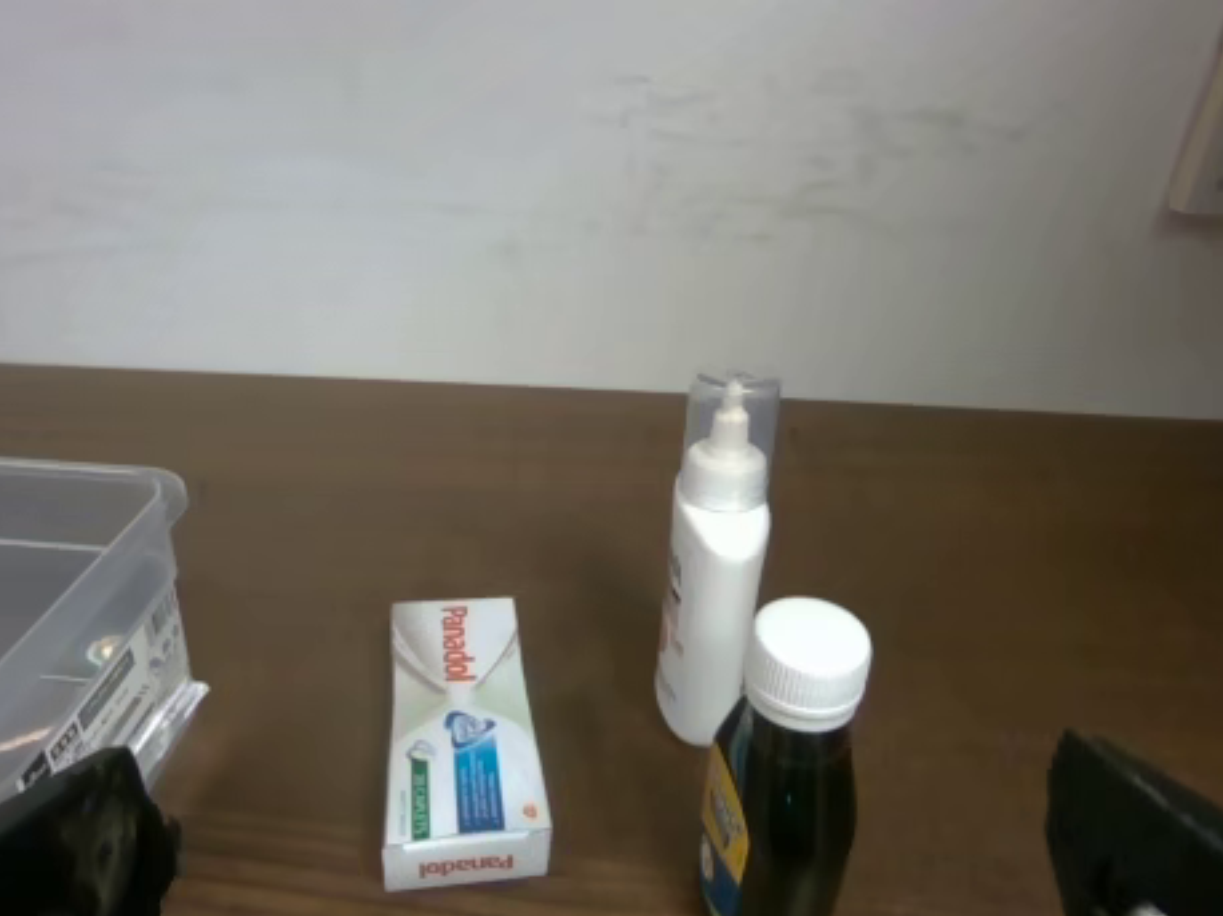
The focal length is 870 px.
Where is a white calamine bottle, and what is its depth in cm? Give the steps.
Pixel: (722, 519)
Edge pixels: (670, 553), (761, 562)
Size in pixels = √((761 - 670)² + (562 - 553)²) = 91 px
Actual size ≈ 3.0 cm
Distance = focal length · actual size / size in pixels = 870 · 3.0 / 91 = 28.7 cm
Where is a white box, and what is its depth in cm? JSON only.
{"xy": [468, 831], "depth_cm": 26.4}
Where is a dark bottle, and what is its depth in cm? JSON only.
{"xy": [781, 775], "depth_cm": 21.6}
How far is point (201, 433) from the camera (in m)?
0.558
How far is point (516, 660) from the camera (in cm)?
33.2
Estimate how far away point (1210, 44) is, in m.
0.501
